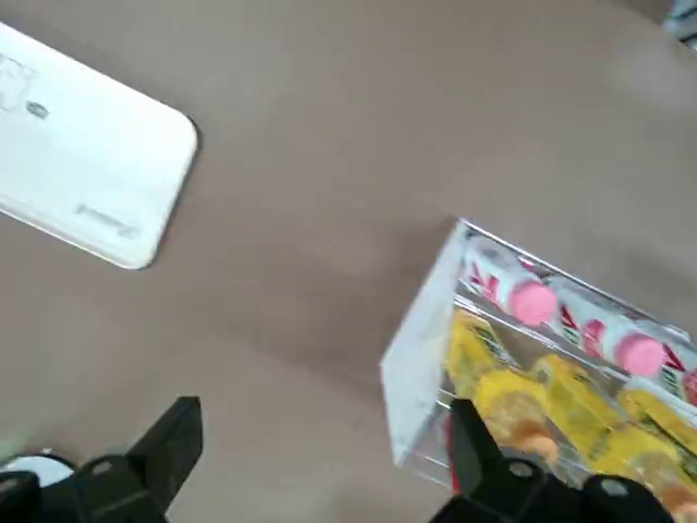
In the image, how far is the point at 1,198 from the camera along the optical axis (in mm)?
558

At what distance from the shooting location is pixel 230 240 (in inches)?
22.47

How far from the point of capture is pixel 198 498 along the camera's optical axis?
0.66 meters

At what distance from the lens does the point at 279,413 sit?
62.8 centimetres

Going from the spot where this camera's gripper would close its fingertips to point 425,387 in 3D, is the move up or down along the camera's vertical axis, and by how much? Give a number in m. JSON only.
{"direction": "down", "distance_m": 0.070}

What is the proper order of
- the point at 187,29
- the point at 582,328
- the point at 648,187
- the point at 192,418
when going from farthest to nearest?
the point at 648,187
the point at 187,29
the point at 582,328
the point at 192,418

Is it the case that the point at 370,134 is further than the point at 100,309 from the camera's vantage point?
No

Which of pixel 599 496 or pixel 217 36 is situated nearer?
pixel 599 496

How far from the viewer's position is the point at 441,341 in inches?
17.24

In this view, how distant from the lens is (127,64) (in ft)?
1.71

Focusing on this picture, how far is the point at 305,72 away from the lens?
1.717 ft

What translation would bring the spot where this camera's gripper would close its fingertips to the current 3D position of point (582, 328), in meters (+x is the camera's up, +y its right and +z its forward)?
(-0.015, 0.258, 0.297)

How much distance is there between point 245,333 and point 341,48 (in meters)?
0.40

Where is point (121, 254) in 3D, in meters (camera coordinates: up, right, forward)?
(0.018, -0.312, 0.574)

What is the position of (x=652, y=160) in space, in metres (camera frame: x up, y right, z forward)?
(0.139, 0.394, 0.544)

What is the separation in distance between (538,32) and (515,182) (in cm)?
18.1

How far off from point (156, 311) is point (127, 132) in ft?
0.79

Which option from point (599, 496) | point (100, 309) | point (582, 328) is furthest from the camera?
point (100, 309)

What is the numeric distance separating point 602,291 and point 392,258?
0.29 m

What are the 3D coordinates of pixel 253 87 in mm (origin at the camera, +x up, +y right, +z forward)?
(226, -122, 528)

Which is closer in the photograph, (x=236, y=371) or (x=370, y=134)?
(x=370, y=134)

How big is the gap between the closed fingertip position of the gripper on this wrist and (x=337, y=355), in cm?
45.7

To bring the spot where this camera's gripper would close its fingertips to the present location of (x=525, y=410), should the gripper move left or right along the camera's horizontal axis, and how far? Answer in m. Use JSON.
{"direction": "right", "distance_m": 0.137}

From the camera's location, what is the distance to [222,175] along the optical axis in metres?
0.55

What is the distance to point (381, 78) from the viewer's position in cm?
52.5

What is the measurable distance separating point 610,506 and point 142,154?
59.4 cm

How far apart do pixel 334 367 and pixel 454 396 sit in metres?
0.26
